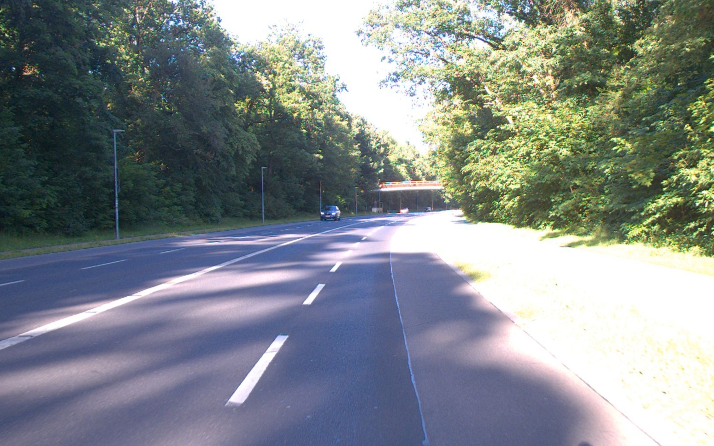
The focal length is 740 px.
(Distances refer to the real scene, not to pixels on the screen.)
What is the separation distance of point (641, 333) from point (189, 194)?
52.2 meters

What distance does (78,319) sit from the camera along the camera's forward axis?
10278 millimetres

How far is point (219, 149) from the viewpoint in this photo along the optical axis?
6091 cm

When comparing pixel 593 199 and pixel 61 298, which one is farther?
pixel 593 199

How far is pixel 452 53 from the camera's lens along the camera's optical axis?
135 feet

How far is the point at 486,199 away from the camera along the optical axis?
58.1 metres

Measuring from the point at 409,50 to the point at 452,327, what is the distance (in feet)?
111

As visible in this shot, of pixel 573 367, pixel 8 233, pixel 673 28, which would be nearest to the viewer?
pixel 573 367

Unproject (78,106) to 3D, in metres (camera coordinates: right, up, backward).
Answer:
(-13.18, 5.27, -35.83)

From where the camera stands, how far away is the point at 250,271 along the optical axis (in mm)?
18036

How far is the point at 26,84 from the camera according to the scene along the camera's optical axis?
36522 millimetres

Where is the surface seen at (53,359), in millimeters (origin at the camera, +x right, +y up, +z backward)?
(-3041, -1305, -7631)

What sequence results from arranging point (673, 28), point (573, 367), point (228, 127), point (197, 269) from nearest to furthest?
point (573, 367) → point (673, 28) → point (197, 269) → point (228, 127)

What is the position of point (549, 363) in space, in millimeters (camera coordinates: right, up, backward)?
(1990, -1386, -7645)

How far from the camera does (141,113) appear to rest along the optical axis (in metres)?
52.9

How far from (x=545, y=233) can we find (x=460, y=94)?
50.8 ft

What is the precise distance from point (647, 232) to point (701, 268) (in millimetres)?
9664

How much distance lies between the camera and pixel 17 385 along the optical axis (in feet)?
21.4

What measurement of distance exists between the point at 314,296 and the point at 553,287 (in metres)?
4.31

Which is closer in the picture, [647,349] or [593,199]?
[647,349]

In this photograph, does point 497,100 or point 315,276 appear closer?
point 315,276

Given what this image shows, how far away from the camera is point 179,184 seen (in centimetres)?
5723

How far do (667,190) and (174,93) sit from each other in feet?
161
